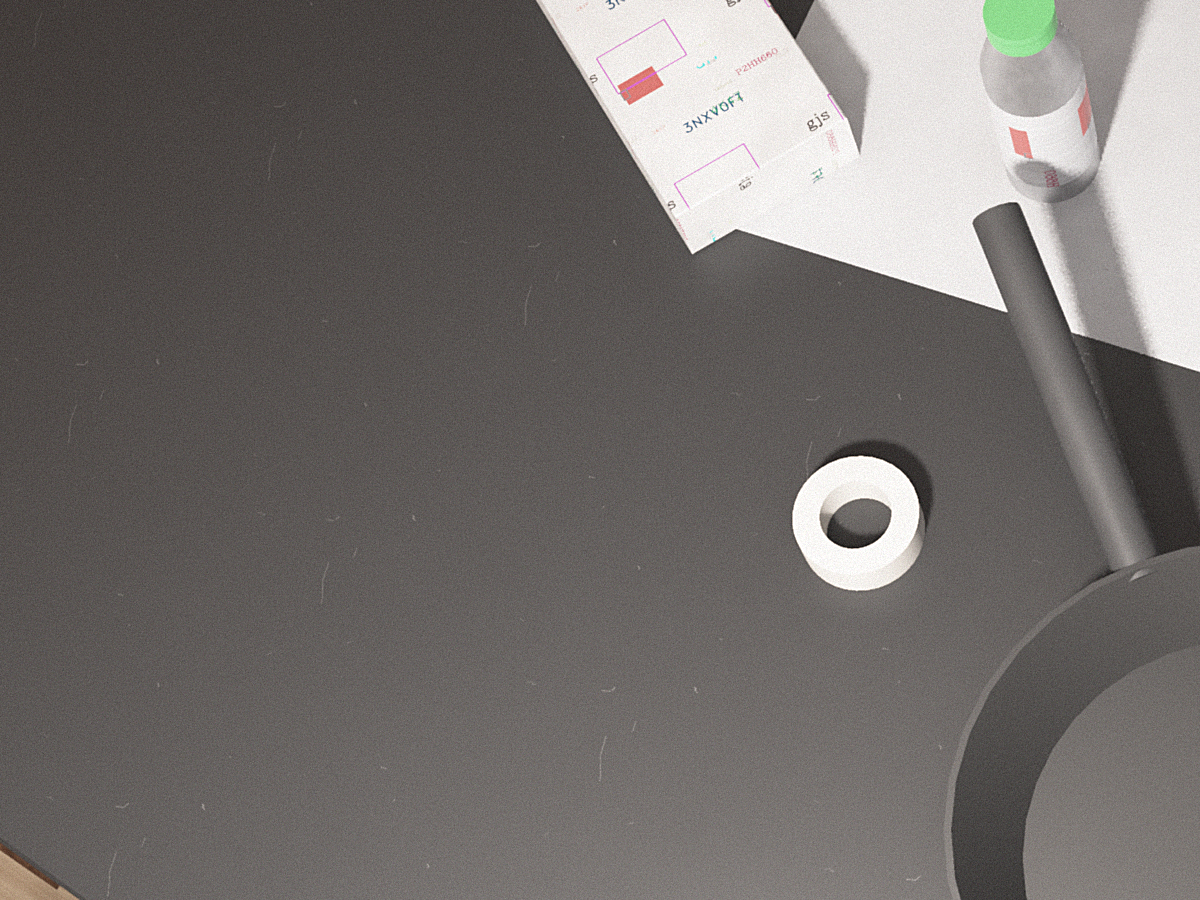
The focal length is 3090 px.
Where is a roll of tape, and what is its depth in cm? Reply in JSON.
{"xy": [842, 490], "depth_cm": 135.0}
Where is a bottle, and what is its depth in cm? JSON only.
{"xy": [1038, 100], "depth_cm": 131.5}
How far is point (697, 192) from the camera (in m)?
1.40
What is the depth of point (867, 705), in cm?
132.1
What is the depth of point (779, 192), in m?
1.42
